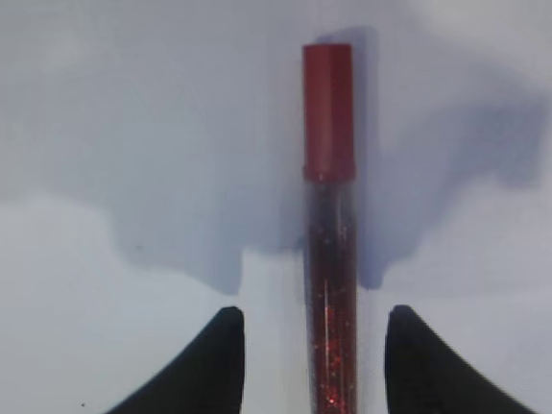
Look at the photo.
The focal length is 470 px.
<question>Give me the side offset to the red tube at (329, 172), measured from the fingertips. [cm] Reply in plain English.</question>
<answer>Maybe 0.3 centimetres right.</answer>
<question>how far forward must the claw go to be level with the red tube
[cm] Reply in plain English.</question>
<answer>Approximately 1.6 centimetres.</answer>
<question>As seen by the hand camera, should the hand move up or down to line up on the red tube? Reply in plain English.</question>
<answer>Head up to aim at the red tube.</answer>
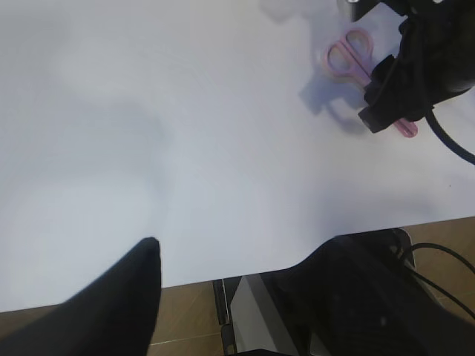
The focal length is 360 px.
<question>Give me the side offset to the pink scissors, measured from the fingertips. [cm] Reply in plain English.</question>
<answer>Maybe 11.3 centimetres right.</answer>
<question>how far forward must the claw go to be level with the pink scissors
[cm] Reply in plain English.</question>
<answer>Approximately 27.1 centimetres.</answer>
<question>As seen by the hand camera, should the hand move up or down to line up on the pink scissors? Reply in plain English.</question>
<answer>Head up to aim at the pink scissors.</answer>
